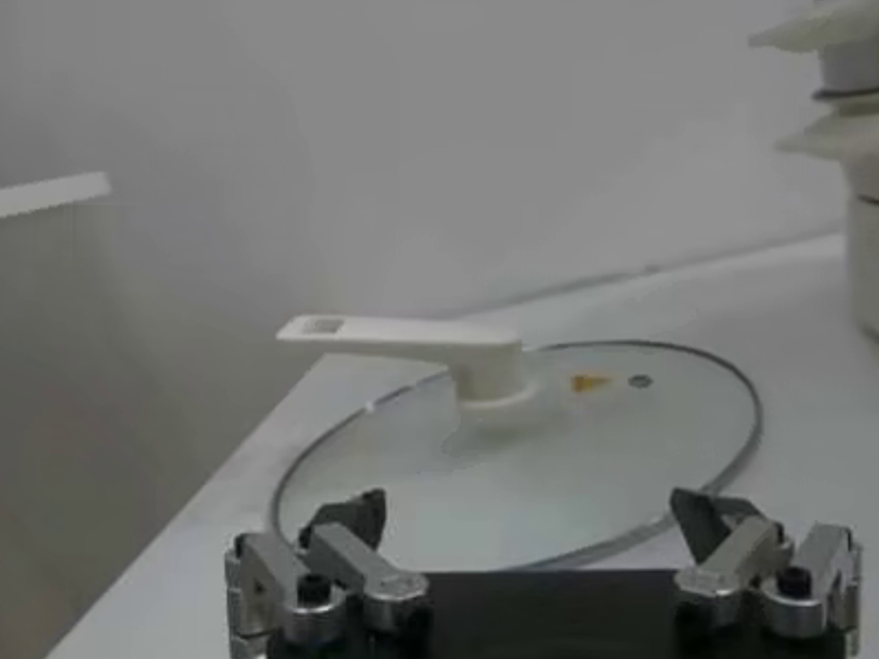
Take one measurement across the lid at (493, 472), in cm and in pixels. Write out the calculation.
Actual size ≈ 27.5 cm
Edge pixels: (279, 526), (758, 407)
Apparent size = √((758 - 279)² + (526 - 407)²) = 494 px
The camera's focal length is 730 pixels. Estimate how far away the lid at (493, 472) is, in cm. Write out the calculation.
Distance from the camera = focal length · actual size / apparent size = 730 · 27.5 / 494 = 40.6 cm
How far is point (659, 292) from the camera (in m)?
0.670
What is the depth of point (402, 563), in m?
0.342
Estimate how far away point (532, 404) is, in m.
0.433
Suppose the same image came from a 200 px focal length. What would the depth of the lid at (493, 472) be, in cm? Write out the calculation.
Distance from the camera = focal length · actual size / apparent size = 200 · 27.5 / 494 = 11.1 cm
